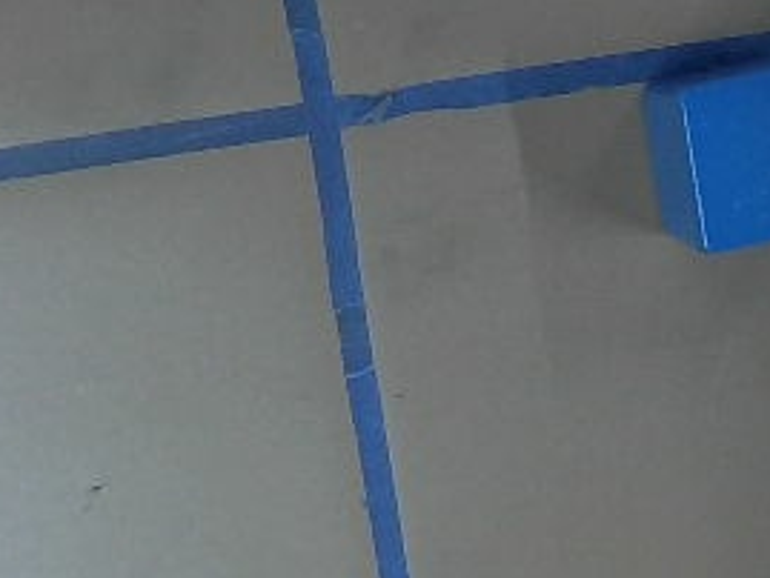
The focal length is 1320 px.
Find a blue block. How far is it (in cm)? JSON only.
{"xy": [754, 150], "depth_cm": 38.2}
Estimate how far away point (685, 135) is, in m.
0.381
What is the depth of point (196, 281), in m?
0.427
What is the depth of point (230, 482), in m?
0.444
